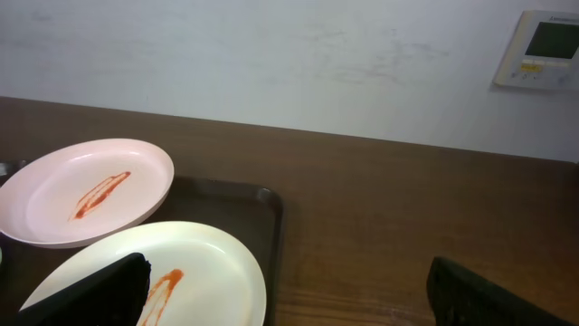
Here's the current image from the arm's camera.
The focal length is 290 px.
Q1. I'm trying to figure out if the wall panel at (543, 50) or the surface at (169, 241) is closer to the camera. Which?
A1. I'd say the surface at (169, 241).

Q2. the surface at (537, 207) or the surface at (384, 224) nearer to camera
A2. The surface at (384, 224) is nearer the lens.

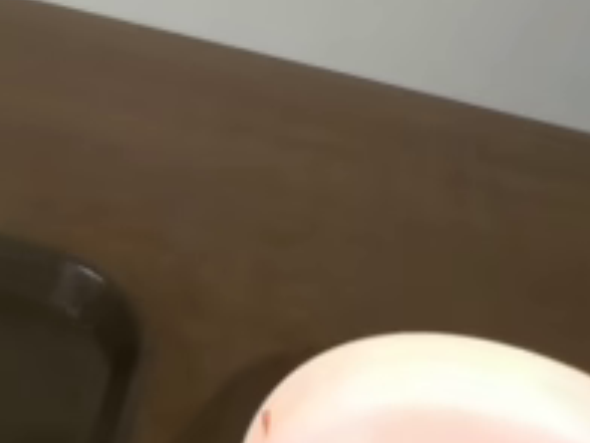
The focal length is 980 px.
Q3. I'm trying to figure out if the surface at (389, 218) or the surface at (377, 375) is closer to the camera. Which?
A3. I'd say the surface at (377, 375).

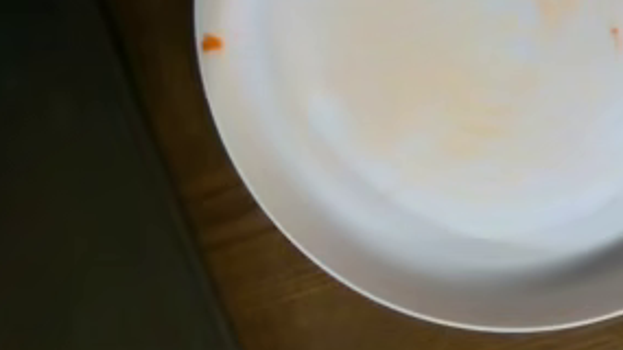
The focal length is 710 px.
Q4. I'm trying to figure out if the surface at (160, 169) or the top plate at (530, 60) is closer to the camera. Which?
A4. I'd say the top plate at (530, 60).

